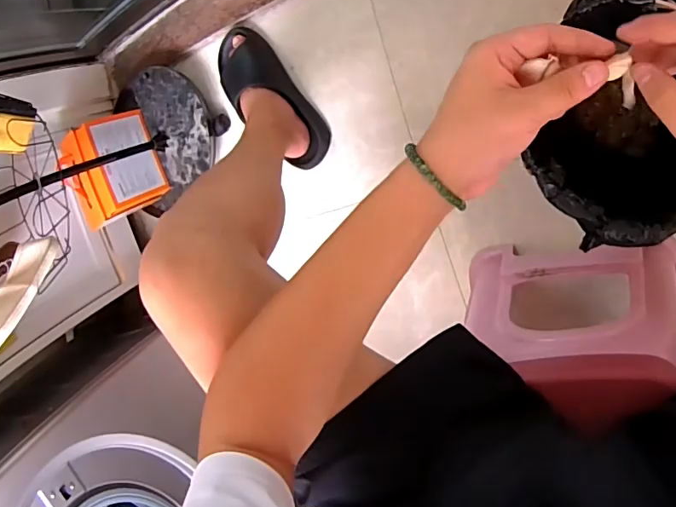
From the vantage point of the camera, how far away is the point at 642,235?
426mm

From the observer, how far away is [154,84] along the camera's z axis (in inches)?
36.50

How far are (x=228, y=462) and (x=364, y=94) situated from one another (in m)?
0.61

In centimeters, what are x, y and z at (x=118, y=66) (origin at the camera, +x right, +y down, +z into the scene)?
(-50.7, -38.1, 102.2)

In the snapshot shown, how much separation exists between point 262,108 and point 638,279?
58.3 centimetres

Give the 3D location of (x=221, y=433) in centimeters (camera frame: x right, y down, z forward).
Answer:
(-9.1, 12.5, 35.8)

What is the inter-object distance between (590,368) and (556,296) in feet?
0.81

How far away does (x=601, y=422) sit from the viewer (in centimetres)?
42.0

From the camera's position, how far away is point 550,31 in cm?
27.2

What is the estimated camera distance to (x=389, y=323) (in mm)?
900

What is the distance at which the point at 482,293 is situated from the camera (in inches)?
28.21

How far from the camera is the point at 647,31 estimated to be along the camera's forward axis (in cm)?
22.9

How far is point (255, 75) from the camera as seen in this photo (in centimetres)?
81.1

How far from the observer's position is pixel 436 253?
0.85 m

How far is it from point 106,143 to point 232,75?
0.27m

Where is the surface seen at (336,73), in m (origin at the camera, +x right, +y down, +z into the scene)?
(-0.015, -0.284, 0.815)

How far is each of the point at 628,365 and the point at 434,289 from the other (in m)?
0.40
